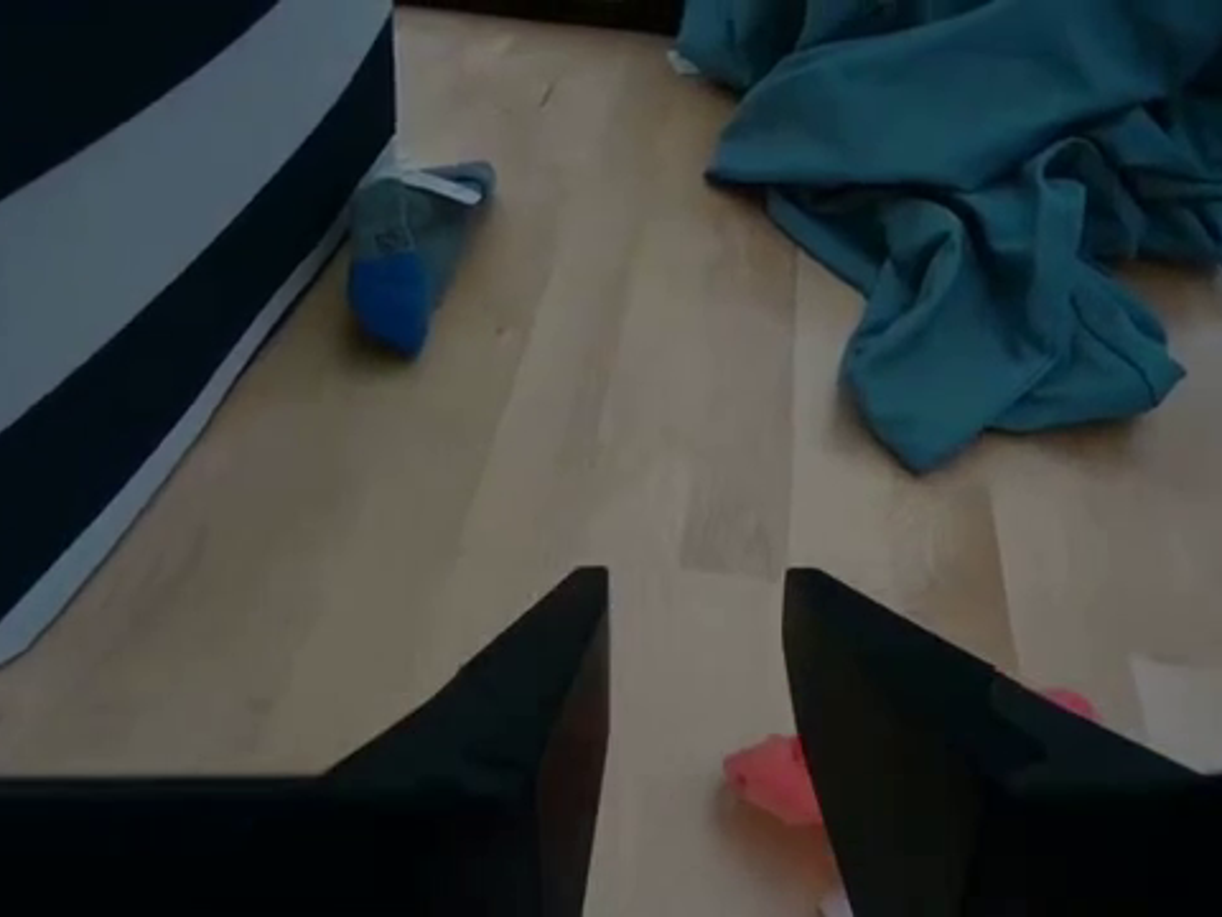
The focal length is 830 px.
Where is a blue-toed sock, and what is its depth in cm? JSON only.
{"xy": [411, 225], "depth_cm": 38.8}
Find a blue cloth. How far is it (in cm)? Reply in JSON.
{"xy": [989, 143], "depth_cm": 40.0}
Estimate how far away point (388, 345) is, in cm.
39.2
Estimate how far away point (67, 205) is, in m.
0.236
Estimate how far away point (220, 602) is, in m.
0.303
